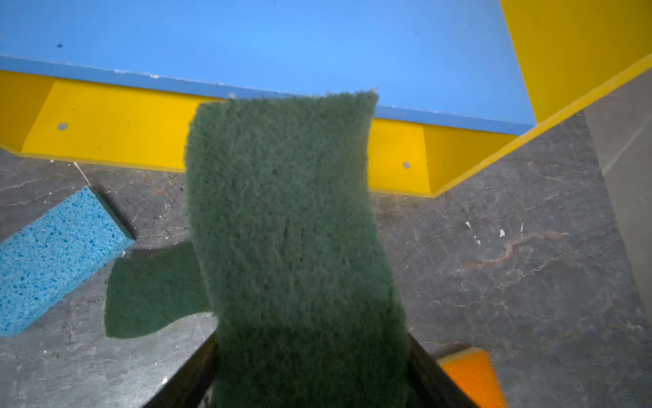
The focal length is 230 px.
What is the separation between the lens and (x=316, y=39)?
0.173 meters

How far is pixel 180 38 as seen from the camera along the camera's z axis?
16.0 centimetres

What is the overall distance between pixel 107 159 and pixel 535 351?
535 millimetres

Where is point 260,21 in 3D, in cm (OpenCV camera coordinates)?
(-4.0, -12.9, 17.3)

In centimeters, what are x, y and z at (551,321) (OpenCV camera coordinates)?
(28.8, 13.2, 27.6)

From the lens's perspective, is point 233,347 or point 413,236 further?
point 413,236

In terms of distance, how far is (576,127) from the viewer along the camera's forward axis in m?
0.379

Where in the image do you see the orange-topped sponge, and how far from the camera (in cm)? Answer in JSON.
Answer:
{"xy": [469, 378], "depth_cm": 22.9}

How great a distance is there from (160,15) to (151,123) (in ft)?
0.496

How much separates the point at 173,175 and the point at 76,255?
0.115 metres

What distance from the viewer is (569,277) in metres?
0.295

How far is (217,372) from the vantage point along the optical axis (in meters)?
0.070

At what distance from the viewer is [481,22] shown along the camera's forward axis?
202 mm

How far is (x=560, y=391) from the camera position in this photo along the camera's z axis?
0.254 meters

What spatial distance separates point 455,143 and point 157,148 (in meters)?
0.349

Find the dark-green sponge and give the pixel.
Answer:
[285, 211]

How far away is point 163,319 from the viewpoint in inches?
8.35

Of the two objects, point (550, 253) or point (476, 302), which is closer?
point (476, 302)

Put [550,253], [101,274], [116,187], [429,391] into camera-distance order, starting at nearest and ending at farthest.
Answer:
[429,391] < [101,274] < [116,187] < [550,253]
